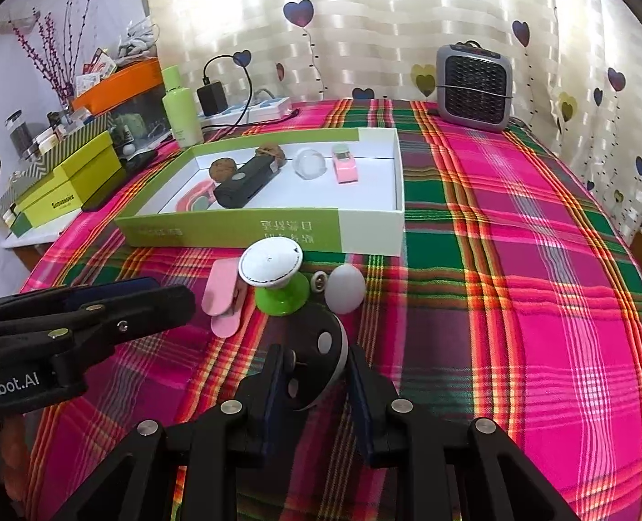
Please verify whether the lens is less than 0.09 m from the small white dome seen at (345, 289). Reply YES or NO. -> NO
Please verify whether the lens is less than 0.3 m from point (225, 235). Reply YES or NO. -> YES
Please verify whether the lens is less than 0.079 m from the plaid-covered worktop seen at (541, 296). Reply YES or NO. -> NO
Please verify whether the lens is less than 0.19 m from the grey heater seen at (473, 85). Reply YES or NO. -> NO
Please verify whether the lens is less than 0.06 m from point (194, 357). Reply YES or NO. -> NO
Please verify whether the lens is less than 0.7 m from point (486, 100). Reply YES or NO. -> YES
